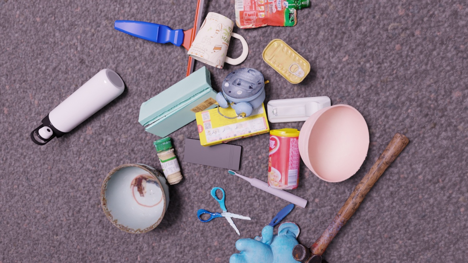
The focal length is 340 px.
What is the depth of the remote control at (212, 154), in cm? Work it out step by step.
Opposite edges: (184, 150), (240, 159)
Real size across the line of sight: about 13.2 cm
Apparent size = sqrt((240 - 184)^2 + (159 - 150)^2) = 57 px
Depth = focal length * real size / apparent size = 340 * 13.2 / 57 = 78.7 cm
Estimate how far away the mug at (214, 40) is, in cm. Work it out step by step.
Opposite edges: (198, 31), (247, 56)
Real size across the line of sight: about 11.8 cm
Apparent size = sqrt((247 - 198)^2 + (56 - 31)^2) = 55 px
Depth = focal length * real size / apparent size = 340 * 11.8 / 55 = 72.9 cm
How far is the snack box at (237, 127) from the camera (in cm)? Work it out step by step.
Opposite edges: (197, 130), (266, 114)
Real size across the line of sight: about 15.3 cm
Apparent size = sqrt((266 - 197)^2 + (130 - 114)^2) = 71 px
Depth = focal length * real size / apparent size = 340 * 15.3 / 71 = 73.3 cm
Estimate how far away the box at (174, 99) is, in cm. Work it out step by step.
Opposite edges: (139, 122), (210, 79)
Real size across the line of sight: about 19.0 cm
Apparent size = sqrt((210 - 139)^2 + (122 - 79)^2) = 83 px
Depth = focal length * real size / apparent size = 340 * 19.0 / 83 = 77.8 cm
